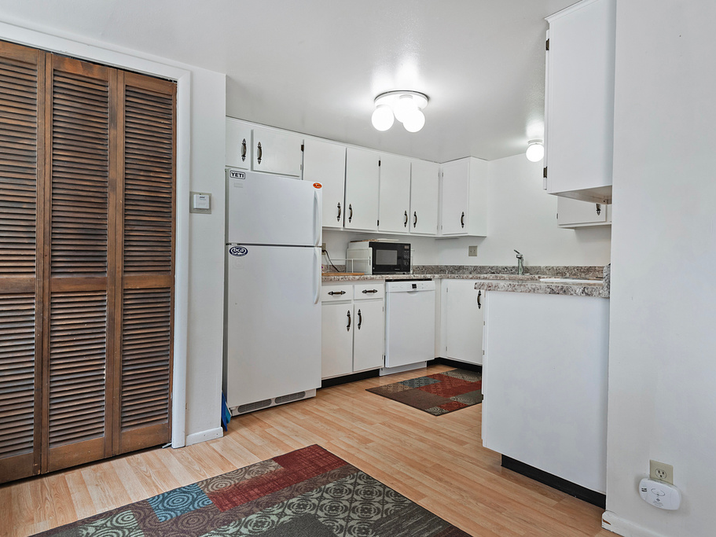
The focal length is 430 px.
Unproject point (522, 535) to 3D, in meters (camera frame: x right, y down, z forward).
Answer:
(0.64, 1.03, 1.66)

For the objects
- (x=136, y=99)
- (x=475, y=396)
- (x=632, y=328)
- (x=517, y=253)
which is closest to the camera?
(x=632, y=328)

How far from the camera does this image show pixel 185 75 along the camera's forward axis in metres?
2.48

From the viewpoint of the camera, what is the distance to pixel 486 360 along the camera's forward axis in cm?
227

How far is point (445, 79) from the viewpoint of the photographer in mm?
2626

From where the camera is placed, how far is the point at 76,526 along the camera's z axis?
1.71m

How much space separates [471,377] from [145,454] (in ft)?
9.22

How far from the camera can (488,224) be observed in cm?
474

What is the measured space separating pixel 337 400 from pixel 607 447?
6.58 feet

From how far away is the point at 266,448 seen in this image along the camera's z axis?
2.45m

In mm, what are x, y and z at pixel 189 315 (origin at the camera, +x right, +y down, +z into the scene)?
(-991, 277, 2509)

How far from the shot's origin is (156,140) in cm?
242

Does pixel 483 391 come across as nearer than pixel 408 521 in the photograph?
No

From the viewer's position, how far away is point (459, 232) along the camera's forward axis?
461 centimetres

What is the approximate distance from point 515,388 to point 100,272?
7.27 ft

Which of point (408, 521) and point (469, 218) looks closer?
point (408, 521)

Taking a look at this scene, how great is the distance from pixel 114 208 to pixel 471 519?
2289mm

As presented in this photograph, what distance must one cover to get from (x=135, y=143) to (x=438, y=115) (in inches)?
82.4

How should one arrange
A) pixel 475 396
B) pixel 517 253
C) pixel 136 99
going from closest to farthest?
1. pixel 136 99
2. pixel 475 396
3. pixel 517 253

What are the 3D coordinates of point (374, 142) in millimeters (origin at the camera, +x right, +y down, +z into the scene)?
(155, -1179, 4016)

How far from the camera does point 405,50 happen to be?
2.29m

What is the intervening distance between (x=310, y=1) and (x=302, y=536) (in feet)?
7.26
